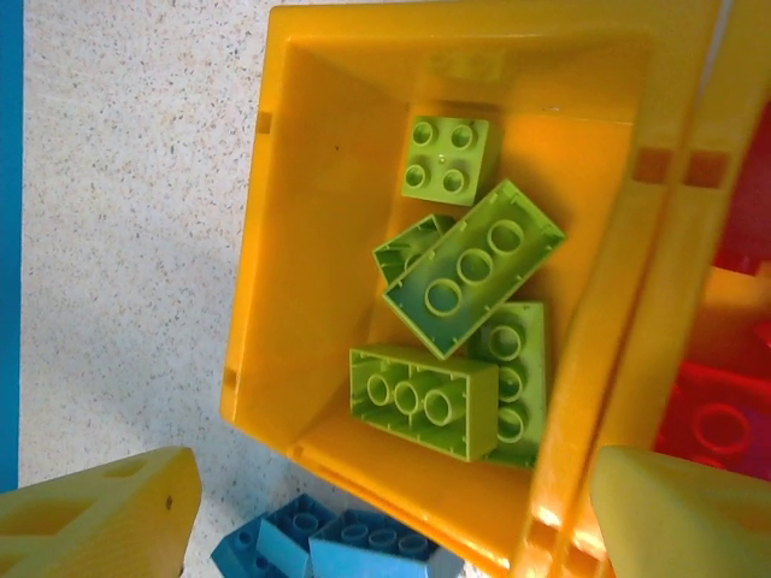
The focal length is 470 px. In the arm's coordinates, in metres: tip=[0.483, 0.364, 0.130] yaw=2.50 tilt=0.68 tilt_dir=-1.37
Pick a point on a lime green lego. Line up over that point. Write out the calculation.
Lime green lego: pixel (429, 402)
Going straight down, the gripper lands at: (530, 378)
Error right in the picture ≈ -0.034 m
Error up in the picture ≈ -0.009 m
Picture right, in the arm's axes = (cos(yaw), sin(yaw)) = (cos(2.50), sin(2.50)) = (-0.801, 0.598)
Picture up, in the arm's axes = (-sin(yaw), cos(yaw)) = (-0.598, -0.801)
Move = error right · picture right + error up · picture up = -0.034 · (-0.801, 0.598) + (-0.009) · (-0.598, -0.801) = (0.033, -0.013) m
Target = tip + move = (0.483, 0.364) + (0.033, -0.013) = (0.516, 0.351) m
Distance to move = √(0.033² + (-0.013)²) = 0.035 m
Lined up before moving (within 0.02 m)? 0.035 ≥ 0.02, so no
